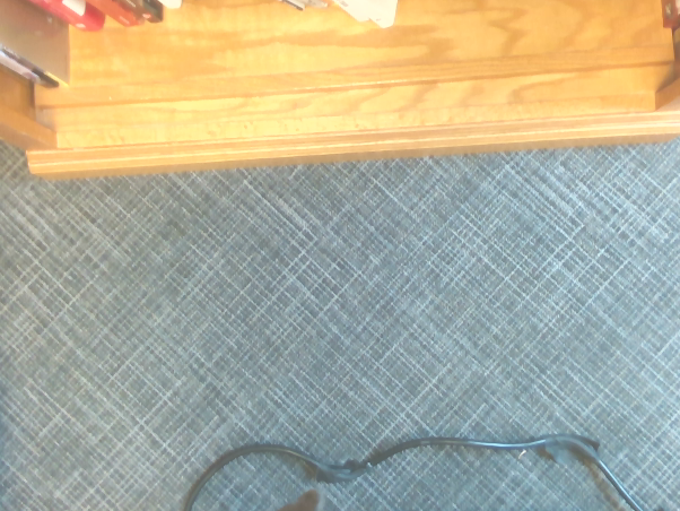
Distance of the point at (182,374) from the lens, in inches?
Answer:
38.4
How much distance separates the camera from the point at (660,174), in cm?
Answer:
96.0
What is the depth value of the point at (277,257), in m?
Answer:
0.991
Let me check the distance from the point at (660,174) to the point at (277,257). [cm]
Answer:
54.7
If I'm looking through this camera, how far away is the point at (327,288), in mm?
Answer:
979
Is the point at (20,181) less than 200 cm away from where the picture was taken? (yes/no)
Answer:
Yes.
